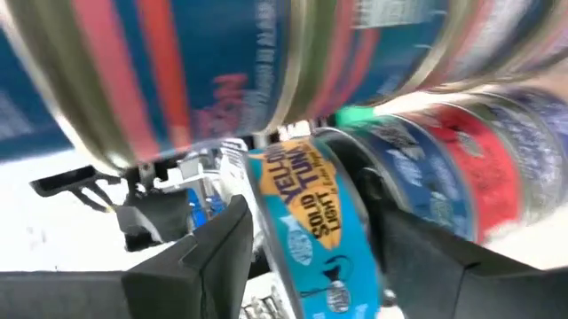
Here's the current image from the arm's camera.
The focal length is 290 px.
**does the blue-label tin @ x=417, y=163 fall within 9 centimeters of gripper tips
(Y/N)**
Y

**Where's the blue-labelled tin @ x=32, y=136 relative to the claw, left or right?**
Left, that's it.

